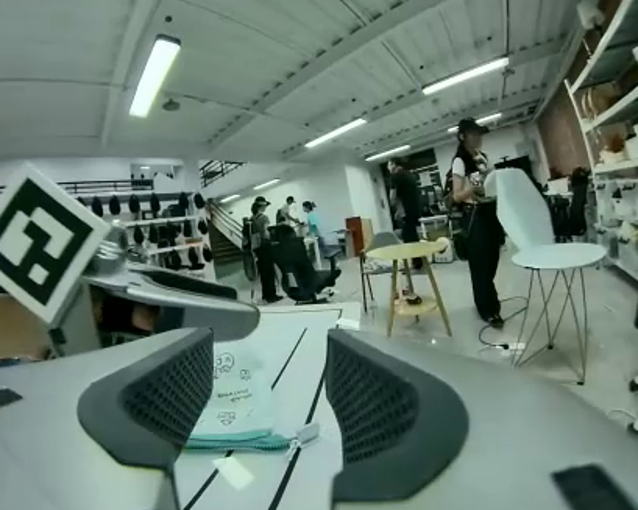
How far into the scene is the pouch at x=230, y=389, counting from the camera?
0.357 m
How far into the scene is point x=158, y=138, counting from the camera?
2.944 m
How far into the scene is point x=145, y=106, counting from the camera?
1.664 m
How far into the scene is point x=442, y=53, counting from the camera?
2.323 m
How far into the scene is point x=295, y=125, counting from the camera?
3.736 m
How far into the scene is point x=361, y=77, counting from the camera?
2.685 m
